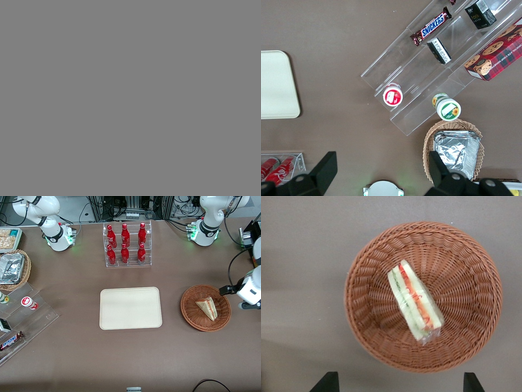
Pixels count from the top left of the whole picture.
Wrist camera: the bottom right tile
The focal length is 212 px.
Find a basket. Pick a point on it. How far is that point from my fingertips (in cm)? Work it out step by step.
Where the fingertips would meet: pixel (402, 375), depth ~ 16.3 cm
Basket: pixel (472, 266), depth ~ 40.3 cm
Forward = object depth - fingertip depth = 40.3 - 16.3 = 24.0 cm
Right of the fingertips ~ 11.4 cm
Down from the fingertips ~ -13.0 cm
Distance = sqrt(forward**2 + right**2 + down**2) = sqrt(24.0**2 + 11.4**2 + (-13.0)**2) = 29.6 cm
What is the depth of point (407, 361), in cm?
44.7
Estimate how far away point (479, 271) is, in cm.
39.4
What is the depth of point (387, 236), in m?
0.356
